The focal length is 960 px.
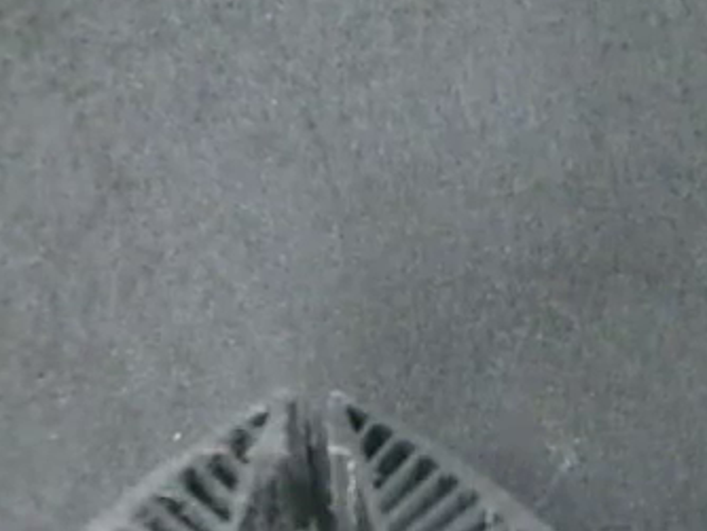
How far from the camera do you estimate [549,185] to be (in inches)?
6.25

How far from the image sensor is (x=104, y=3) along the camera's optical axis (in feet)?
0.529

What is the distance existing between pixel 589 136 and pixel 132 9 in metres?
0.078

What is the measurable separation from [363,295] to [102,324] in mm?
41

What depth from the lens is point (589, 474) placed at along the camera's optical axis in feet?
0.498

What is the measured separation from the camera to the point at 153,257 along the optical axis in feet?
0.509

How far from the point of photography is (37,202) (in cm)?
15.6

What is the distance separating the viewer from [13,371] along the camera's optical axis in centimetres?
15.2

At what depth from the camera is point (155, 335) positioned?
15.3 cm

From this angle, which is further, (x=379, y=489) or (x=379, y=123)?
(x=379, y=123)

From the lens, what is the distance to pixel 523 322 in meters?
0.155

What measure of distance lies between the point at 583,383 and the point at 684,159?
0.137 feet

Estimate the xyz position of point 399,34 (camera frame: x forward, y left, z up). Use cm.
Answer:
(16.2, -0.8, 3.9)

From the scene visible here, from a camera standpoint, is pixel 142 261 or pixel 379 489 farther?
pixel 142 261

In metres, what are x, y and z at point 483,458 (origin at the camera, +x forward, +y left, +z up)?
(0.152, -0.021, -0.031)

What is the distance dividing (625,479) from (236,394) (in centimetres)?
6.4

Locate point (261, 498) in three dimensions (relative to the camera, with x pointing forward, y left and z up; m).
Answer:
(0.109, 0.010, -0.026)

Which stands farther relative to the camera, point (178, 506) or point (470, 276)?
point (470, 276)

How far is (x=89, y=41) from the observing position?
0.526ft

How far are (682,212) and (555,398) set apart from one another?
0.038 meters

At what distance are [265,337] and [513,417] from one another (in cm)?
4.2
